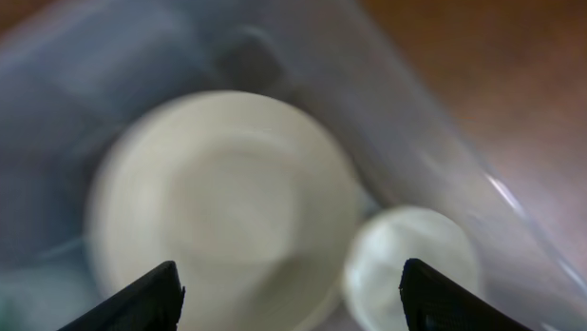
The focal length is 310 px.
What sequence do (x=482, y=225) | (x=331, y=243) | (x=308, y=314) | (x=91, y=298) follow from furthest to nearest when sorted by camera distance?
(x=482, y=225) → (x=91, y=298) → (x=331, y=243) → (x=308, y=314)

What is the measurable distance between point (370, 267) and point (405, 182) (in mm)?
102

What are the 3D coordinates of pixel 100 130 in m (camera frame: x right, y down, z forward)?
(-0.187, -0.034, 0.297)

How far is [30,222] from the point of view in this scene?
29.1cm

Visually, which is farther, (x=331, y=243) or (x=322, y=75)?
(x=322, y=75)

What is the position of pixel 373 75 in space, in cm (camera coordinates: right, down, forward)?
(9.1, -10.1, 34.7)

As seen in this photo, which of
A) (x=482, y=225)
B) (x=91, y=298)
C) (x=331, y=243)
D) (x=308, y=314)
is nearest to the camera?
(x=308, y=314)

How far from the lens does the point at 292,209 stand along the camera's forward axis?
0.954 ft

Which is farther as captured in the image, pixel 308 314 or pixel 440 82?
pixel 440 82

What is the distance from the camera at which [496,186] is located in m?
0.353

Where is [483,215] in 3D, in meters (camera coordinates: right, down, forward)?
(0.218, 0.057, 0.348)

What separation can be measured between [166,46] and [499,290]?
0.423 metres

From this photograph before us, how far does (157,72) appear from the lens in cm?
27.6

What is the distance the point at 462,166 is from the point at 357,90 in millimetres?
148

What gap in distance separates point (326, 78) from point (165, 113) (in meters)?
0.178

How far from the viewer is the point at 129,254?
24.0 cm

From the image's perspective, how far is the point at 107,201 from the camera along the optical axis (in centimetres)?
23.2

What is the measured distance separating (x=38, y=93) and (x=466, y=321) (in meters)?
0.266

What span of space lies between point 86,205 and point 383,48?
354 millimetres

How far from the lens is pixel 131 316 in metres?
0.068

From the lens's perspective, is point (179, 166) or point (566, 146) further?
point (566, 146)

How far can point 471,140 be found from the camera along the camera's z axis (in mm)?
355

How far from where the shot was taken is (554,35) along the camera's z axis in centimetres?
38.2
